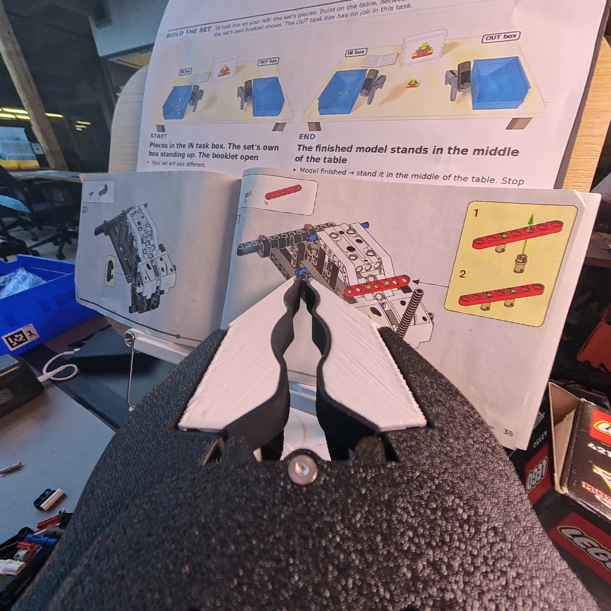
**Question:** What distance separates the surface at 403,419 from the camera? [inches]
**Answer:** roughly 2.6 in

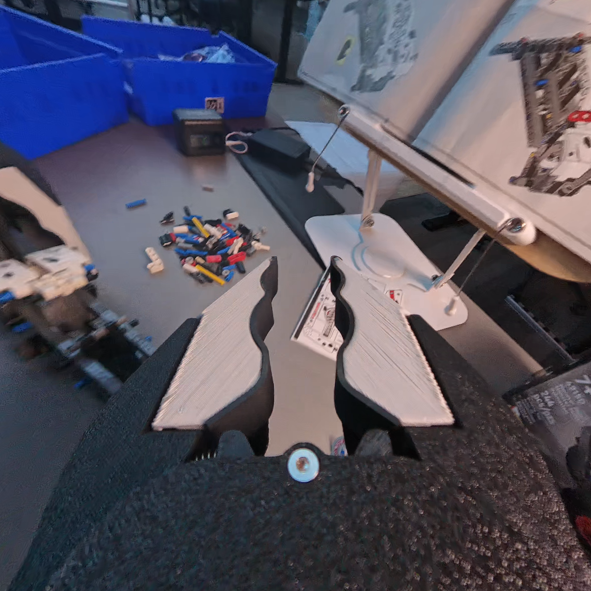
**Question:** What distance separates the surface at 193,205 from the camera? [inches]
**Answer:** roughly 15.4 in

